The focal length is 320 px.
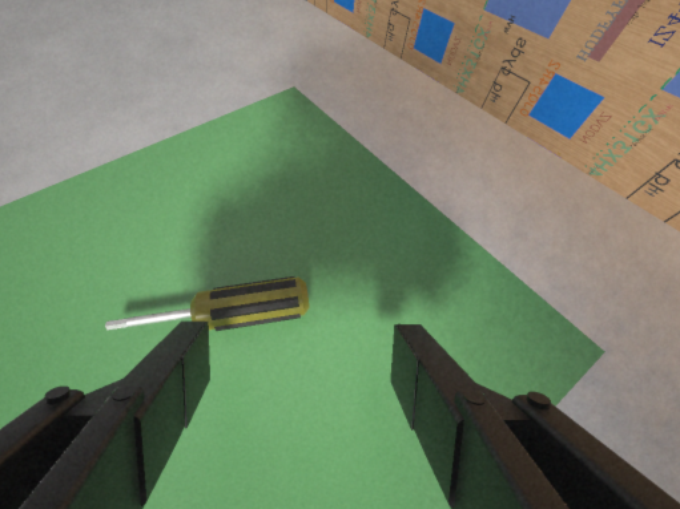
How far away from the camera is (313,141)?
0.237m

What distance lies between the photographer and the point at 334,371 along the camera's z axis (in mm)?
157

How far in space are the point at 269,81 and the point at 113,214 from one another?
0.171 metres

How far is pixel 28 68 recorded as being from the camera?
0.262 meters

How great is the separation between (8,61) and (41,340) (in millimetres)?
301

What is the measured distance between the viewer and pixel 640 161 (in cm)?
43.4

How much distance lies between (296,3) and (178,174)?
277 millimetres

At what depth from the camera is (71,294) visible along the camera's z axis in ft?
0.535

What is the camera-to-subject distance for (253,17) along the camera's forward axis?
330 millimetres

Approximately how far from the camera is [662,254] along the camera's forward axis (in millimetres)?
208

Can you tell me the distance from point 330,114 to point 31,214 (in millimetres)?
218

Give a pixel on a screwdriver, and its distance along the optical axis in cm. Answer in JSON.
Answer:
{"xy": [236, 306], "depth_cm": 14.9}

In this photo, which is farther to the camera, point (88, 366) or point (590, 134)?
point (590, 134)

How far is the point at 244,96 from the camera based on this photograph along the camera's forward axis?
26.0cm

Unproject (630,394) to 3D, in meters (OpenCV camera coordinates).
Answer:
(0.130, 0.063, 0.166)

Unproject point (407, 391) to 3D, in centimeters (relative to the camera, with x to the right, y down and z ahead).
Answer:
(2.1, 4.4, 11.0)

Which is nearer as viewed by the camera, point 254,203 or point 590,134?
point 254,203
